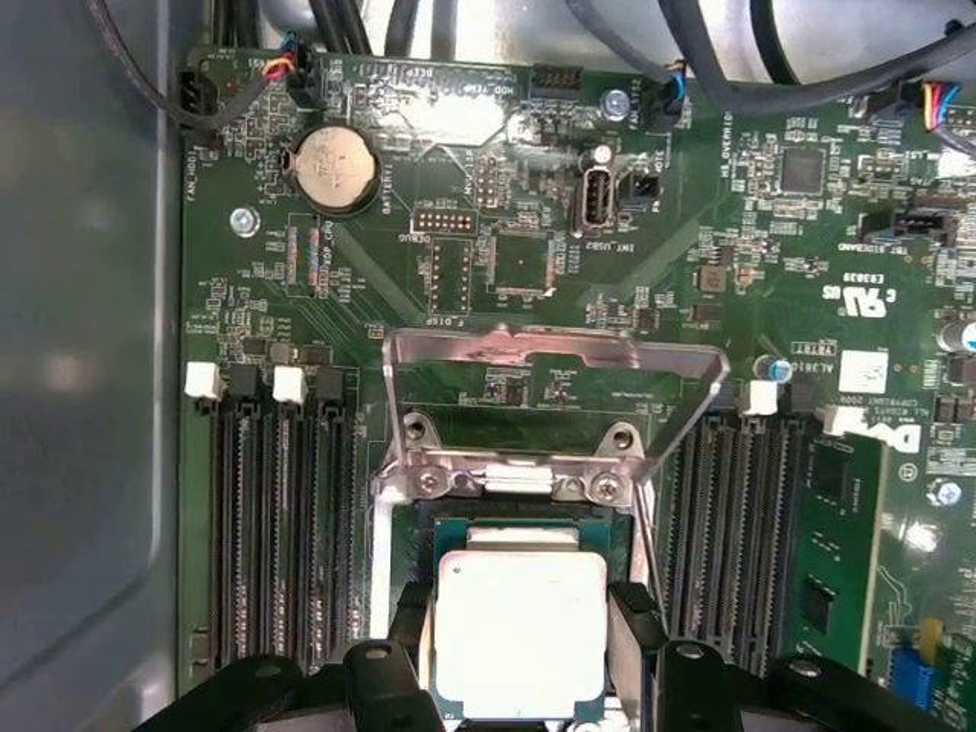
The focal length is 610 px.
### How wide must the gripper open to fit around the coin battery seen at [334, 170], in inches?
Something like 0.8 in.

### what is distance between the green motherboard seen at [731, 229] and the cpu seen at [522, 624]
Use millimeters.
Estimated: 117 mm.

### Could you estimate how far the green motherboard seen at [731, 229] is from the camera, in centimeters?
Close to 16.2 cm.

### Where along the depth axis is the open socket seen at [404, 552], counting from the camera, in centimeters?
Around 16.4 cm.

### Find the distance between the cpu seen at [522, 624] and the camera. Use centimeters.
15.0 cm from the camera.

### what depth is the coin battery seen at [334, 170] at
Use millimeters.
Around 152 mm.

